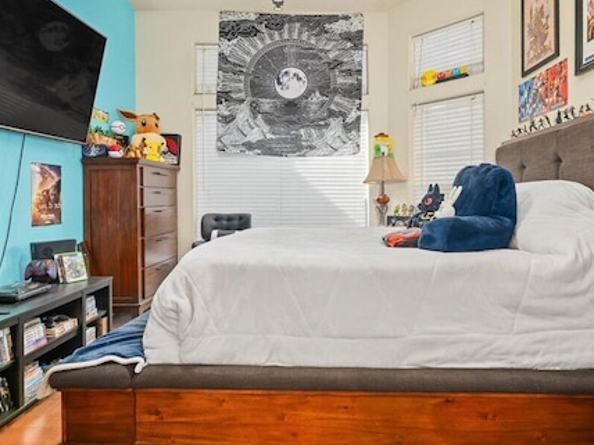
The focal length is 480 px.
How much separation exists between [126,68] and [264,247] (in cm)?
337

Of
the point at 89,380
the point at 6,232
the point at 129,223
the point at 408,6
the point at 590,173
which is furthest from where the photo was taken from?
the point at 408,6

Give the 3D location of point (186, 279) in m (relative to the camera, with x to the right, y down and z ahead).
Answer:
(-0.37, 0.19, 1.61)

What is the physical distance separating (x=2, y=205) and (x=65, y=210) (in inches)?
27.2

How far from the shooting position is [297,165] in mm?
4842

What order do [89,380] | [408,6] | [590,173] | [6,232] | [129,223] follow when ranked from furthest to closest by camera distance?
[408,6], [129,223], [6,232], [590,173], [89,380]

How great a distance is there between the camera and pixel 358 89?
4.76 m

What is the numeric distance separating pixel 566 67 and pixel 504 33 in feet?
3.49

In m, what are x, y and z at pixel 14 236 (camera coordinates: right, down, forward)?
(-1.66, 0.08, 2.83)

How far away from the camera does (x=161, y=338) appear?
1606 mm

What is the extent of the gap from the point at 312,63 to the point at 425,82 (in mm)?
1148

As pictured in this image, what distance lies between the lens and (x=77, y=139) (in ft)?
11.1

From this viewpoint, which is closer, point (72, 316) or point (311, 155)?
point (72, 316)

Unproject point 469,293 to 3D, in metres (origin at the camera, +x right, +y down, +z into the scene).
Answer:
(0.57, 0.24, 1.57)

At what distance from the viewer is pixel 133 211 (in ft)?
12.0

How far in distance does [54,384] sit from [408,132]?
3.74 m

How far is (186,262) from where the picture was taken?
166cm

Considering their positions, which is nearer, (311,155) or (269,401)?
(269,401)

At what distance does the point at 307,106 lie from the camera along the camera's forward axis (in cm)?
479

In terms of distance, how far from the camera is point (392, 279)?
1.58 m

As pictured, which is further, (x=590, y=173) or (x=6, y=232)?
(x=6, y=232)

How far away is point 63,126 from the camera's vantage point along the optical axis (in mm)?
3194

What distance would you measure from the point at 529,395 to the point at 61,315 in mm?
2411
